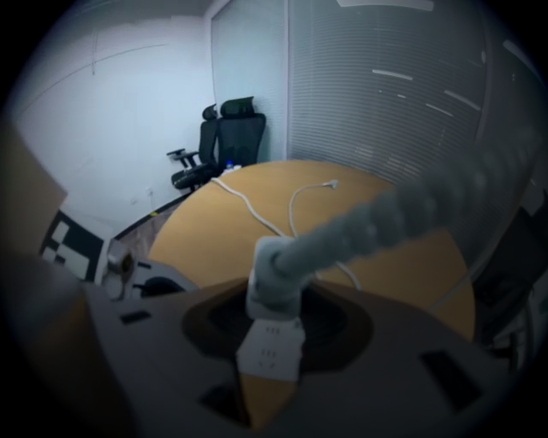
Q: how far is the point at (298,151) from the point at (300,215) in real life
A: My estimate is 73.5cm.
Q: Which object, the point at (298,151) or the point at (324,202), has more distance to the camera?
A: The point at (298,151) is further away.
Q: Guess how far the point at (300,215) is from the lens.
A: That's 33.7cm.
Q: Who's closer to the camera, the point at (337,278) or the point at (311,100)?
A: The closer one is the point at (337,278).
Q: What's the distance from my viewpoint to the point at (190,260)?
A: Roughly 22.6cm.
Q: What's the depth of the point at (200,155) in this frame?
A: I'd estimate 138.8cm.
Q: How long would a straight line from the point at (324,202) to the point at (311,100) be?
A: Approximately 70.4cm.
